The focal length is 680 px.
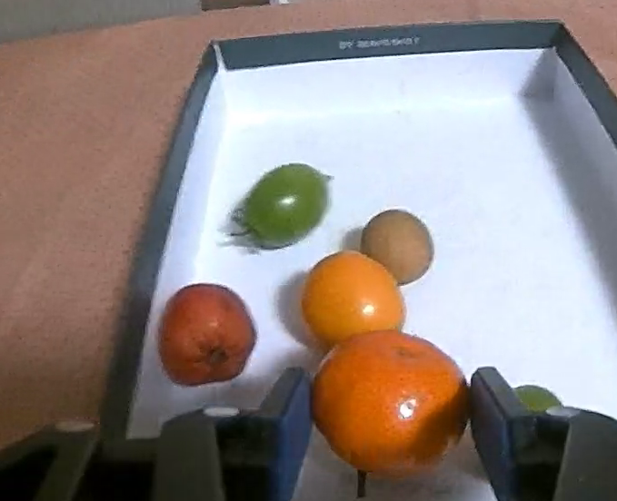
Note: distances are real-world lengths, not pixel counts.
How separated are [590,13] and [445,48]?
0.552 feet

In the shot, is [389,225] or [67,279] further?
[67,279]

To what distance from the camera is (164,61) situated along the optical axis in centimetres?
39.8

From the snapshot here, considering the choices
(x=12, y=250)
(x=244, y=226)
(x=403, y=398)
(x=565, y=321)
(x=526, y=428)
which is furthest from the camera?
(x=12, y=250)

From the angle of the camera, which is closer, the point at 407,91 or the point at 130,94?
the point at 407,91

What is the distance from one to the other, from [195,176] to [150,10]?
0.323m

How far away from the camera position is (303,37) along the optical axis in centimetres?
31.0

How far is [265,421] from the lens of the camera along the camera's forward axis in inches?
4.18

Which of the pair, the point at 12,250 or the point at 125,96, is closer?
the point at 12,250

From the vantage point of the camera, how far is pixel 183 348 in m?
0.198

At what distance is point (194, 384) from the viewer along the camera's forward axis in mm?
207

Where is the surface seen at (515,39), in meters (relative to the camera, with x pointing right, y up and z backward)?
(0.100, 0.103, -0.307)

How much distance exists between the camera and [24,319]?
9.71 inches

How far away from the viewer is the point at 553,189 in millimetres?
270

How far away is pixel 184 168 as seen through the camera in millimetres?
253

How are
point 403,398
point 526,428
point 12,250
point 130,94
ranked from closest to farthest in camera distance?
point 526,428 < point 403,398 < point 12,250 < point 130,94

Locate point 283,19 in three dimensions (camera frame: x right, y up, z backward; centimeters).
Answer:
(-1.9, 15.3, -43.0)

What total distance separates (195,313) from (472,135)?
0.546ft

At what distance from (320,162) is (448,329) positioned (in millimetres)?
109

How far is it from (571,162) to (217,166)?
15.6cm

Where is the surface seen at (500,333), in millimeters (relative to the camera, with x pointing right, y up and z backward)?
(63, -28, -217)

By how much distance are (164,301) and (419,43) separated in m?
0.180

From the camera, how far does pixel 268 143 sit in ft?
1.024
